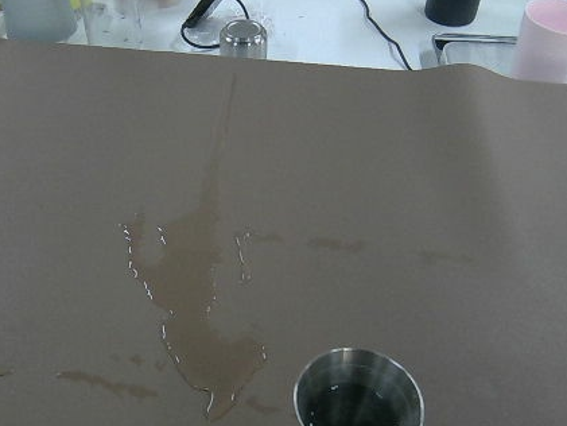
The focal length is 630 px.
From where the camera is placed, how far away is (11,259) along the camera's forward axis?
41.7 centimetres

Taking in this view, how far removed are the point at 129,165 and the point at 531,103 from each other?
354mm

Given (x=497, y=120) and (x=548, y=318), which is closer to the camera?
(x=548, y=318)

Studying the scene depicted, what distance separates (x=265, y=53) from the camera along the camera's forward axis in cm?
76.3

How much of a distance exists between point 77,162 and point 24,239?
0.086m

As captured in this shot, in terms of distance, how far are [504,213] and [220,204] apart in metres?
0.209

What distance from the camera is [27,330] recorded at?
1.232 feet

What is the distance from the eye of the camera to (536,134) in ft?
1.777

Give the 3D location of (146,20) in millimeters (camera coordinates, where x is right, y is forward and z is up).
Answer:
(-187, 864, 260)

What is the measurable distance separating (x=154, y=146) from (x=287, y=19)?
44.5 cm

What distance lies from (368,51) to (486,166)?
0.369 m

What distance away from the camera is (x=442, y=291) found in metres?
0.414

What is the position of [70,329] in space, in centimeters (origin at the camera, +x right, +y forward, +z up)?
(-13.2, 37.8, -7.2)

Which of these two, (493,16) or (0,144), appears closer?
(0,144)

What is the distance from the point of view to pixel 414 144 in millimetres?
525

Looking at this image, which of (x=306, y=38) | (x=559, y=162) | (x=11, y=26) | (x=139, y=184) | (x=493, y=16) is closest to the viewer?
(x=139, y=184)

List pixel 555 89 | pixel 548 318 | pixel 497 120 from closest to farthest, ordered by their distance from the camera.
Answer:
pixel 548 318 < pixel 497 120 < pixel 555 89

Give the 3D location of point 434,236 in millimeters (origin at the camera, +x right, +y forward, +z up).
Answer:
(107, 449, -17)

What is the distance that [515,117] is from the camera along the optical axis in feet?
1.825

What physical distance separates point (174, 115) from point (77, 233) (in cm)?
15.3

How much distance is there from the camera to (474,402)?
1.168ft

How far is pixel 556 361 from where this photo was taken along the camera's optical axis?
37.8 centimetres

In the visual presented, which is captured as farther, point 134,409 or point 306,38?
point 306,38
